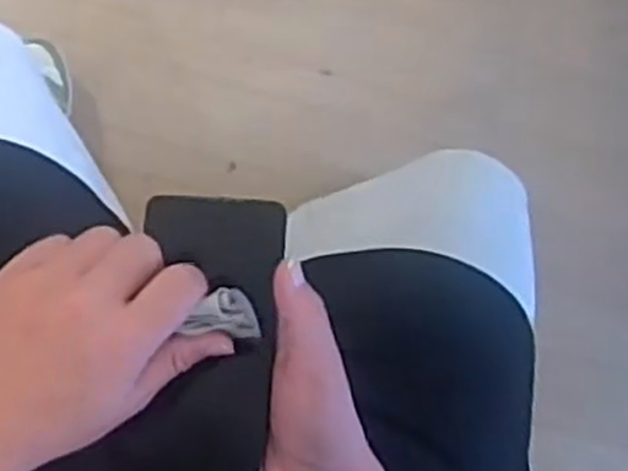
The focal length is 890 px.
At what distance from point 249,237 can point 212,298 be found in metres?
0.063

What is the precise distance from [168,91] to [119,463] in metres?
0.910

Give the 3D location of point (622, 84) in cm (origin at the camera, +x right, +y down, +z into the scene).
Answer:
(47.0, -22.6, 146.8)

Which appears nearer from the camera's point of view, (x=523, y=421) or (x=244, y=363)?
(x=244, y=363)

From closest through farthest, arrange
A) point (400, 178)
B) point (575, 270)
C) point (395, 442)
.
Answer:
point (395, 442) < point (400, 178) < point (575, 270)

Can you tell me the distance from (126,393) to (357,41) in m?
1.097

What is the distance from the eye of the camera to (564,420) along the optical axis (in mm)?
1599

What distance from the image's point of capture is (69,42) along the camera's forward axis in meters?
1.291

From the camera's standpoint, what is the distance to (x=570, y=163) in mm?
1571

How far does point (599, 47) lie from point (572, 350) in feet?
1.656

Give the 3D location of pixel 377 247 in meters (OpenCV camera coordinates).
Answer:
(0.041, 0.009, 0.599)

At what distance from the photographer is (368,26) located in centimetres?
143.3

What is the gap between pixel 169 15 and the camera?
131.0 centimetres

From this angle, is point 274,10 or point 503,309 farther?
point 274,10

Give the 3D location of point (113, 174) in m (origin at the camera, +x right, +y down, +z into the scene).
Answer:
(-0.295, -0.088, 1.295)

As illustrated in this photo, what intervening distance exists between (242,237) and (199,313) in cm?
6.9

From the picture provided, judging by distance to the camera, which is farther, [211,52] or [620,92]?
[620,92]

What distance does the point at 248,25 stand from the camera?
1.315 m

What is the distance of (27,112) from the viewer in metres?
0.602

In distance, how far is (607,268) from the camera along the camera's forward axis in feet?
5.019

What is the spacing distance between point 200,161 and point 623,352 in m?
0.781

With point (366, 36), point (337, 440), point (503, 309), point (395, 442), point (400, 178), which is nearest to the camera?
point (337, 440)

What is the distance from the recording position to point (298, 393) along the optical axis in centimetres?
42.7
